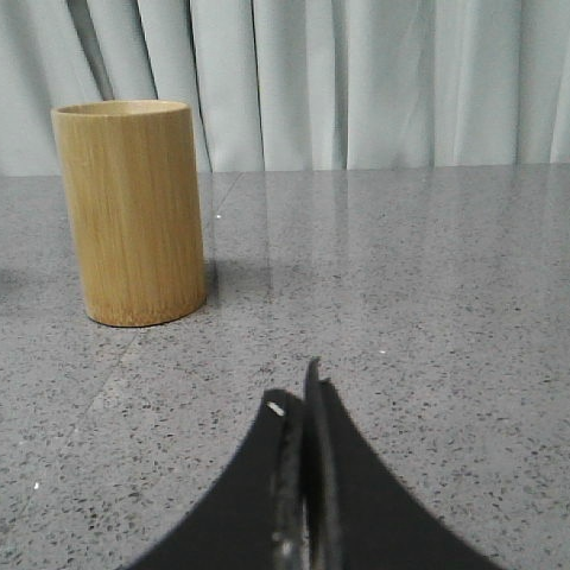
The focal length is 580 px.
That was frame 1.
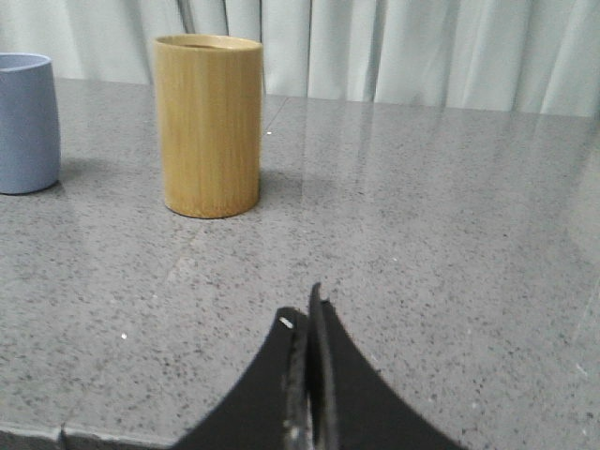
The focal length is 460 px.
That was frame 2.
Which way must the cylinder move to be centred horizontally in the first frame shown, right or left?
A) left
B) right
B
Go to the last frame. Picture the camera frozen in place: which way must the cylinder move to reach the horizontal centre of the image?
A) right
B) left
A
